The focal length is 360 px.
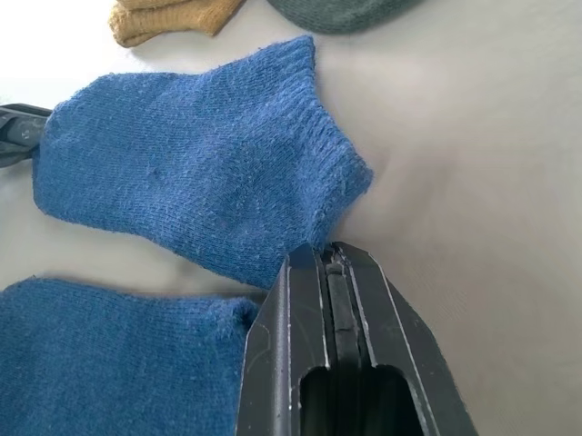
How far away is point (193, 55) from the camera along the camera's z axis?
17.6 cm

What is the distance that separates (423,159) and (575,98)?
0.133 feet

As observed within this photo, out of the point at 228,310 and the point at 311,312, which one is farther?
the point at 228,310

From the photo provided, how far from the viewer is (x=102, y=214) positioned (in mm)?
134

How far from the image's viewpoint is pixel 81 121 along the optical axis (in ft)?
0.488

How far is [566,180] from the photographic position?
3.47 inches

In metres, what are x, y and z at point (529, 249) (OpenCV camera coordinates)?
(0.060, 0.008, 0.087)

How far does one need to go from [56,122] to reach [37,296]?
73mm

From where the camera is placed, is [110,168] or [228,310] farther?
[110,168]

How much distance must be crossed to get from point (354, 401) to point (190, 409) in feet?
0.182

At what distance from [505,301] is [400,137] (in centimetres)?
5.3

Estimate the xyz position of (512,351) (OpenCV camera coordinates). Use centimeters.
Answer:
(5.2, 3.1, 8.1)

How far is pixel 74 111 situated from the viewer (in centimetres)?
15.0

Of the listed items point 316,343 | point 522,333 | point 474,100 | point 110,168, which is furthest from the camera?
point 110,168

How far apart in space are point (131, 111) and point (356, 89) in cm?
8.9

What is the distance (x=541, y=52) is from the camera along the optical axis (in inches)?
3.96

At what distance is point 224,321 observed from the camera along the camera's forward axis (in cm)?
9.7

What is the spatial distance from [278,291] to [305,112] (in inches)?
2.34

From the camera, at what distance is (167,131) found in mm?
135

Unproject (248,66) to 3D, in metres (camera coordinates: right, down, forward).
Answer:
(-0.013, -0.052, 0.123)

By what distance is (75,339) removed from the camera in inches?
4.93

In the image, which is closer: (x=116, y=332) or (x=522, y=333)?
(x=522, y=333)

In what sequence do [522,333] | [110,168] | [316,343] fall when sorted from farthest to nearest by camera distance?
[110,168]
[522,333]
[316,343]
